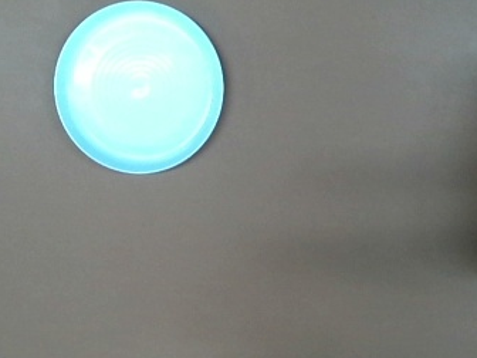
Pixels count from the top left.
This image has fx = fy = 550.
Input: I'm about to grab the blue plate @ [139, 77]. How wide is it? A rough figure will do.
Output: 18 centimetres
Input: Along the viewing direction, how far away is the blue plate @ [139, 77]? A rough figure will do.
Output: 60 centimetres
